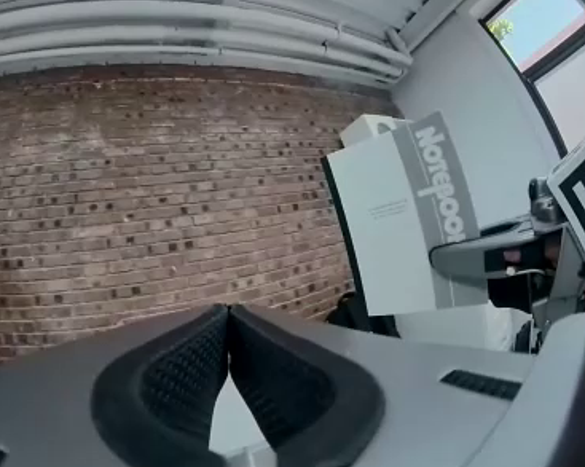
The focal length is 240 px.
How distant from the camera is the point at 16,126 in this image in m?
0.667

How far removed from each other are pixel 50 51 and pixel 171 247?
1.357 meters

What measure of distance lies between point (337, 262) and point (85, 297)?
1381 mm

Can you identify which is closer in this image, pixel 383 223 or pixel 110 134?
pixel 383 223

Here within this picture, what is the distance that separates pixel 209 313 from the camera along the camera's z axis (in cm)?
9.9

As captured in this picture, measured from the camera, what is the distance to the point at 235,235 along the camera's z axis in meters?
1.246

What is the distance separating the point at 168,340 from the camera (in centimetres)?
7.4

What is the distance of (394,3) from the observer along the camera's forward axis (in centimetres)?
164.8

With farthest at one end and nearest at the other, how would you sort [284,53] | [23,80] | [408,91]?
1. [408,91]
2. [284,53]
3. [23,80]

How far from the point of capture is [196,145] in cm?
121.4

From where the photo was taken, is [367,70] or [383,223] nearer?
[383,223]

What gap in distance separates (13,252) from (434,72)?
3.428 metres

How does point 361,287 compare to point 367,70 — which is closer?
point 361,287

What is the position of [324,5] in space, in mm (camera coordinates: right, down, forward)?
(389, -1831, 1499)

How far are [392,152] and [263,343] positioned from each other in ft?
0.772

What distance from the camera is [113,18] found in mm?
735

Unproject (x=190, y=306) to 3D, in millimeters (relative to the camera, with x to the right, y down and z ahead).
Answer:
(-463, 364, 1072)

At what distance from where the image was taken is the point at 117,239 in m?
0.934

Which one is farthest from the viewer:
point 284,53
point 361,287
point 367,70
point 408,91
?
point 408,91

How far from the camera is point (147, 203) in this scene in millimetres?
1032

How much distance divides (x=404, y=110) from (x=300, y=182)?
1.788 m

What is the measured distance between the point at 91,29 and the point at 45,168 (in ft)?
2.741

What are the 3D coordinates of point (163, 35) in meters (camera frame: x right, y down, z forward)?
(-0.690, -1.134, 0.950)
